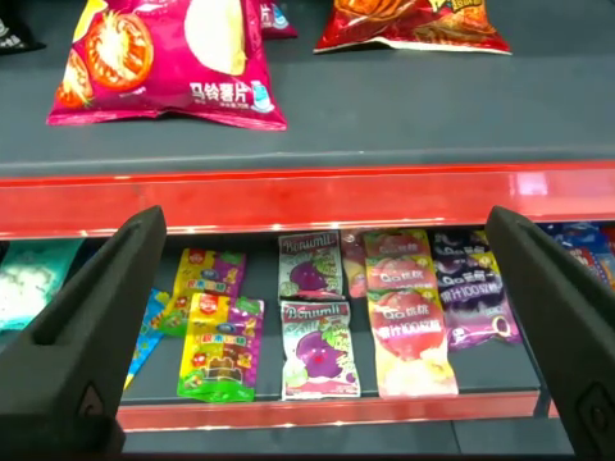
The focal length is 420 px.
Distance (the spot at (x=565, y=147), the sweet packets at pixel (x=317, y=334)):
43.7 cm.
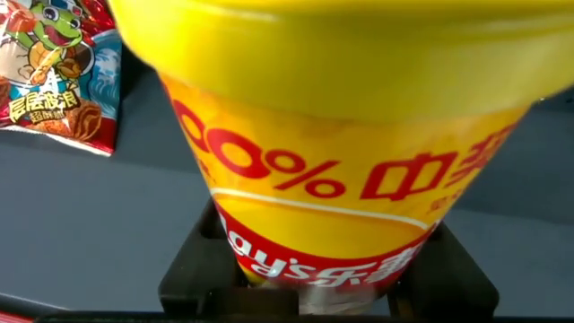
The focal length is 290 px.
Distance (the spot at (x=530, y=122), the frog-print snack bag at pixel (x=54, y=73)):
49.3 cm.
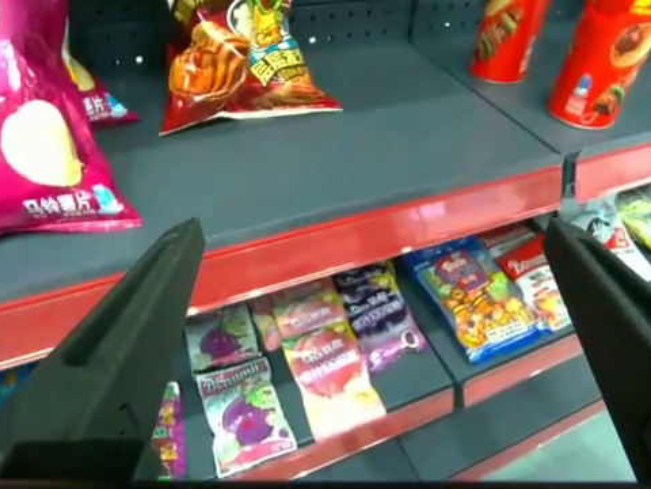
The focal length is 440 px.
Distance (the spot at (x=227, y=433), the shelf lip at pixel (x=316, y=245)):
41.7 cm.
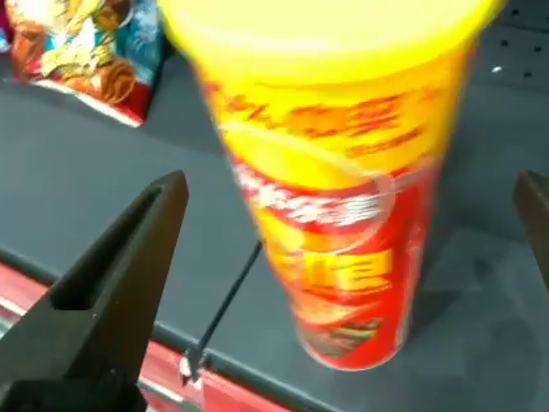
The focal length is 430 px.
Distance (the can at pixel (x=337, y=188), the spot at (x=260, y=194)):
2.3 cm.
